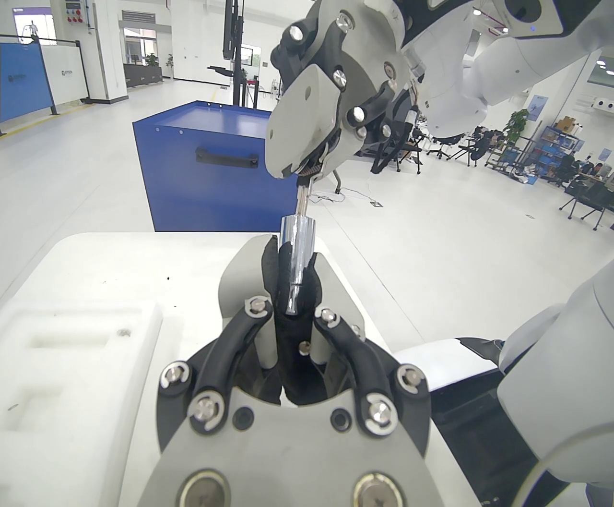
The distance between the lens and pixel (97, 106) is 431.1 cm.
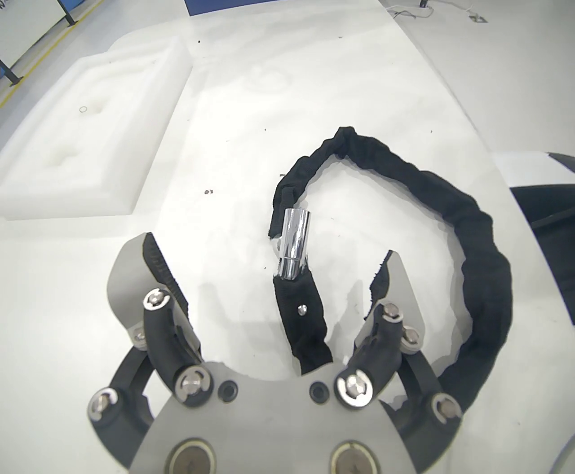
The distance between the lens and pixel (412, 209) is 18.3 cm.
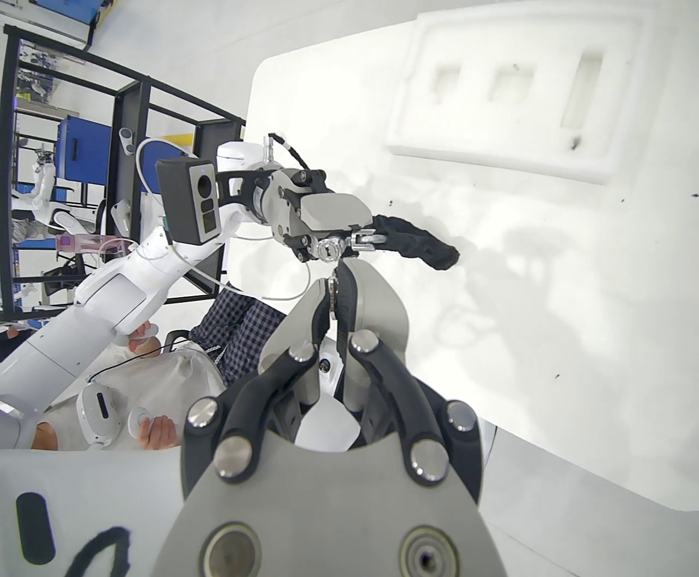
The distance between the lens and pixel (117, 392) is 67.9 cm.
